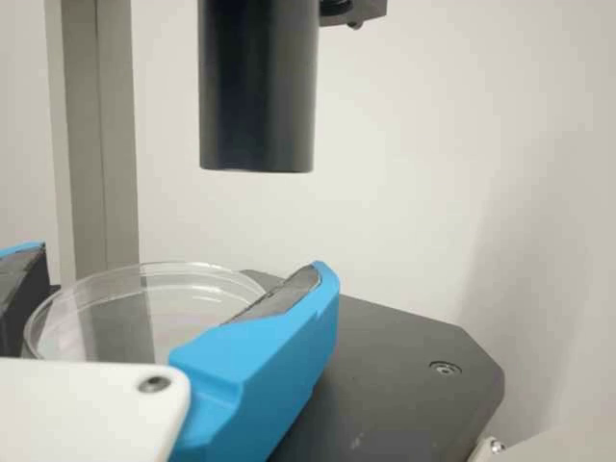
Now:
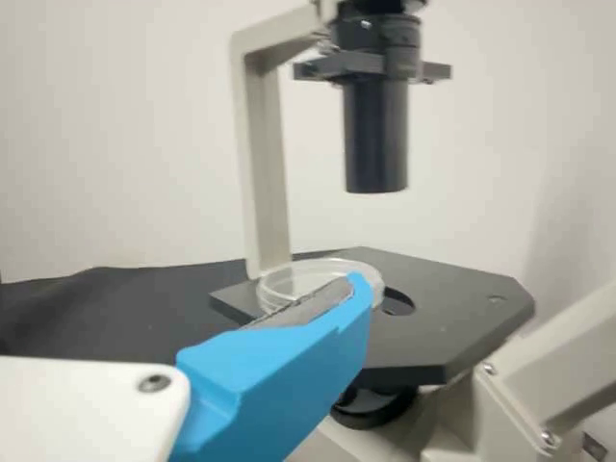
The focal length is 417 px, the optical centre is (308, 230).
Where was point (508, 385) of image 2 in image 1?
out of view
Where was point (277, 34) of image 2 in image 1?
out of view
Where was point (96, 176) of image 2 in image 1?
out of view
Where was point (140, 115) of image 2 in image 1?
out of view
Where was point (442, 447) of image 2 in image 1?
out of view
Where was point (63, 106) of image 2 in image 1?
out of view
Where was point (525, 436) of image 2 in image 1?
out of view
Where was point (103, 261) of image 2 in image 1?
out of view
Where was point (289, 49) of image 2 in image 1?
out of view
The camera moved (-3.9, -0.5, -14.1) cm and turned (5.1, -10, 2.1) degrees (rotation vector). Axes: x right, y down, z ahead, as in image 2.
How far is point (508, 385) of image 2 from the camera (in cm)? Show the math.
In image 1: out of view, so can't triangulate
Depth ≈ 23.0 cm
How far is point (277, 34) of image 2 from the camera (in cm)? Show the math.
In image 1: out of view, so can't triangulate
Depth ≈ 35.1 cm
